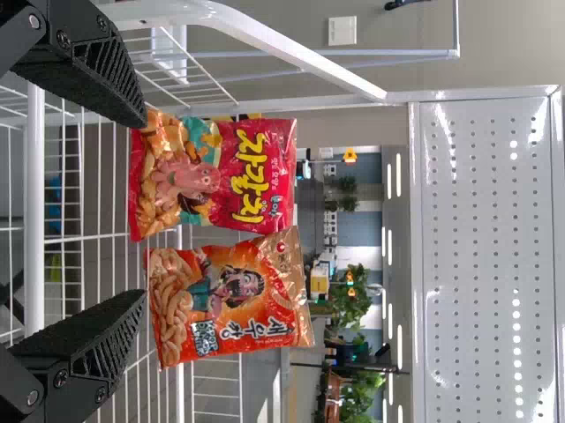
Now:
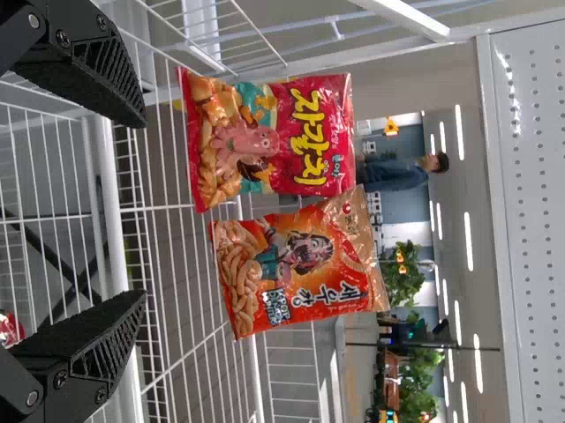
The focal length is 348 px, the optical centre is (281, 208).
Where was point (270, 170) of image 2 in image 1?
[210, 205]
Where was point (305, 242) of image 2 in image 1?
[238, 277]
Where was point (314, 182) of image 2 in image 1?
[251, 220]
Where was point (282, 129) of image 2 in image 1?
[224, 168]
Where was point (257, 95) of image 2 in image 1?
[203, 132]
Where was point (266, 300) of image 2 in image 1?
[194, 330]
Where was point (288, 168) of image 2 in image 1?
[227, 205]
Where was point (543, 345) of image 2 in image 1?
[446, 385]
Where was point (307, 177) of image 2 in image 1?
[245, 215]
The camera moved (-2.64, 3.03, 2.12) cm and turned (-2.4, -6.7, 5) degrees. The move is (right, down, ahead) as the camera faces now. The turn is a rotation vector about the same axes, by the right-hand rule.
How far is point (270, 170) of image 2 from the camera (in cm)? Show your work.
Match in image 1: (210, 205)
Lens distortion: small
With the camera's turn undone = (210, 205) rotated by (2.4, 6.7, -5) degrees = (251, 195)
Parallax in y = 195 − 170 = 25 px
Pixels from centre = 195 − 208 = -13 px
Depth = (focal length × move down − pixels from centre × move ahead) ÷ parallax = (348 × 3.03 − (-13) × 2.12) ÷ 25 = (1054.44 − (-27.56)) ÷ 25 = 1082 ÷ 25 = 43.3 cm
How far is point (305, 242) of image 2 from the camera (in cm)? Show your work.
Match in image 1: (238, 277)
Lens distortion: small
With the camera's turn undone = (238, 277) rotated by (2.4, 6.7, -5) degrees = (284, 263)
Parallax in x = 284 − 305 = -21 px
Pixels from centre = 284 − 281 = 3 px
Depth = (focal length × move right − pixels from centre × move ahead) ÷ parallax = (348 × (-2.64) − 3 × 2.12) ÷ (-21) = (-918.72 − 6.36) ÷ (-21) = -925.08 ÷ (-21) = 44.1 cm
